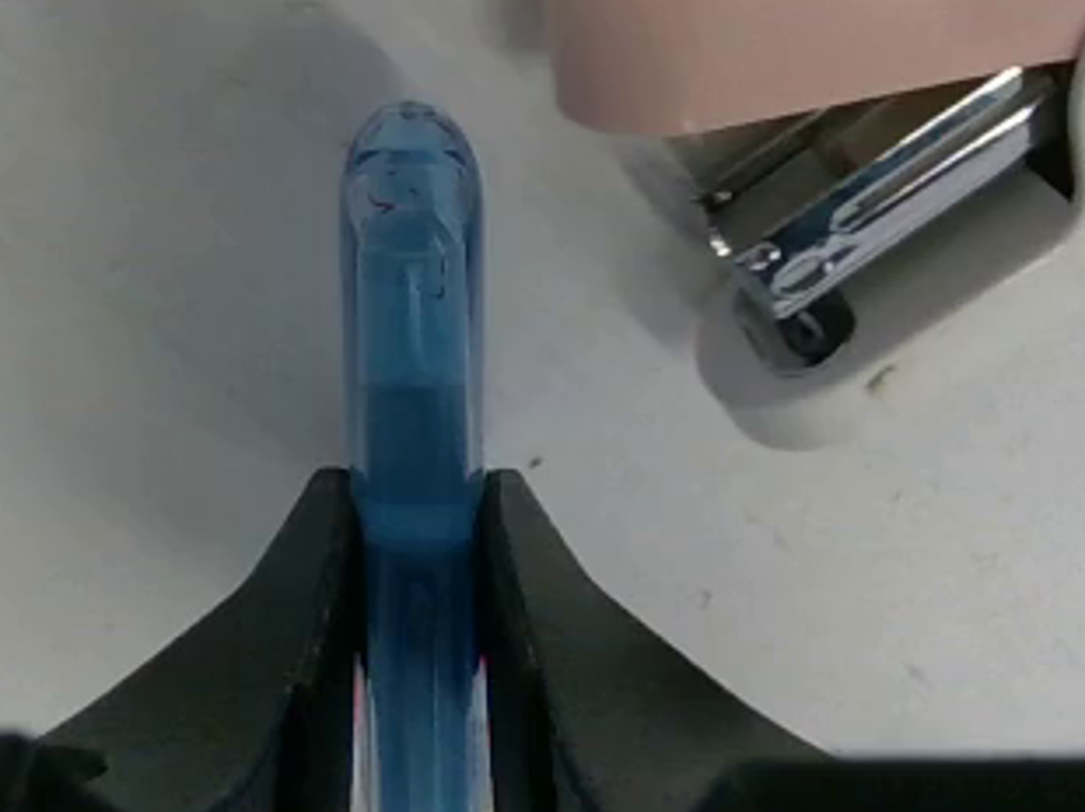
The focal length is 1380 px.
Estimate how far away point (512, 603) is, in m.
0.101
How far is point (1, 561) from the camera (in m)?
0.157
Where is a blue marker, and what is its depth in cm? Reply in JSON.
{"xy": [414, 176], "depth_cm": 12.5}
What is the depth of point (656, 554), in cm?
17.4
